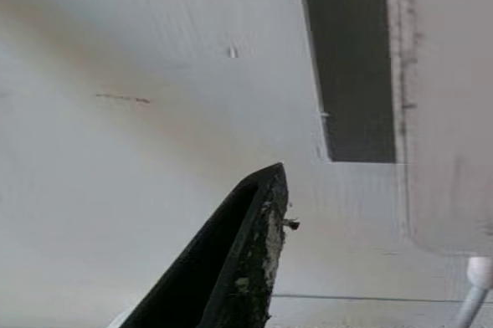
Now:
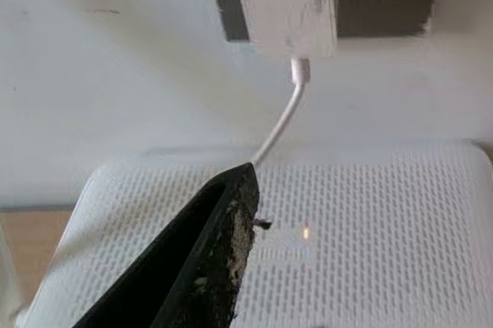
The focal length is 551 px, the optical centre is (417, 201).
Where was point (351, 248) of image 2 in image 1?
out of view
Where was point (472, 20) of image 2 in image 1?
out of view
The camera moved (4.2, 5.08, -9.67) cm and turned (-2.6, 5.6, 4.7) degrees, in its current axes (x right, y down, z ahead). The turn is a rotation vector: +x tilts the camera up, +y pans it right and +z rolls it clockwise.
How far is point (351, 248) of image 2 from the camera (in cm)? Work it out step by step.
Same point in image 1: out of view, so can't triangulate
Estimated depth ≈ 22.5 cm
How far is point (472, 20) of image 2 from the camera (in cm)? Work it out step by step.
Same point in image 1: out of view, so can't triangulate
Estimated depth ≈ 22.1 cm
